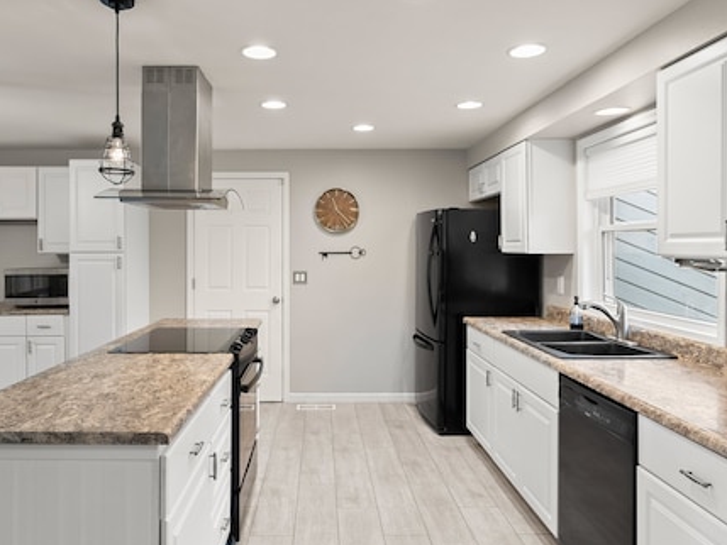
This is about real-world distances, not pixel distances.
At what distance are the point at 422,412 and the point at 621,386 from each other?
292cm

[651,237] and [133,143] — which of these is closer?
[651,237]

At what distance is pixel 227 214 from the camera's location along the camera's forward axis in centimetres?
520

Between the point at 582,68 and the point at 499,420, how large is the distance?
6.60ft

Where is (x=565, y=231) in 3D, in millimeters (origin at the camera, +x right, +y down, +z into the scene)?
(1328, -280, 3902)

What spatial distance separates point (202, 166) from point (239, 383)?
43.9 inches

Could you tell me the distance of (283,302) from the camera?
5.26 metres

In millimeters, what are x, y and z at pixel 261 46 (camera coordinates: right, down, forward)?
(-470, -1042, 2570)

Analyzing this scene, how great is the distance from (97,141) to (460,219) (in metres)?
3.14

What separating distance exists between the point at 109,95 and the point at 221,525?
2.52 m

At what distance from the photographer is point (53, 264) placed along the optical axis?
5.11 m

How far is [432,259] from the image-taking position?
456 centimetres

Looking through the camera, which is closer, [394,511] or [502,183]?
[394,511]

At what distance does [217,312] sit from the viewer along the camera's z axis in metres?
5.22

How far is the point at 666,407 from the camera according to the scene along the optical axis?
185cm

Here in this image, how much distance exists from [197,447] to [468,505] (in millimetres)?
1849

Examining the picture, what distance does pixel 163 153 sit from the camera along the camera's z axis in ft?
9.10

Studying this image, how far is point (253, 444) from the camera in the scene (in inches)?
124

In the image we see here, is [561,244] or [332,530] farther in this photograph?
[561,244]

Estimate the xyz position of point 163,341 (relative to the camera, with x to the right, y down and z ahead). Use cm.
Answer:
(-104, 36, 293)

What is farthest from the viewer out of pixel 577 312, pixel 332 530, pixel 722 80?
pixel 577 312

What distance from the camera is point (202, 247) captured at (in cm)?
520

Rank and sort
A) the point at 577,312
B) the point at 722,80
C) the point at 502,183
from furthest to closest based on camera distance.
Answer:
the point at 502,183
the point at 577,312
the point at 722,80
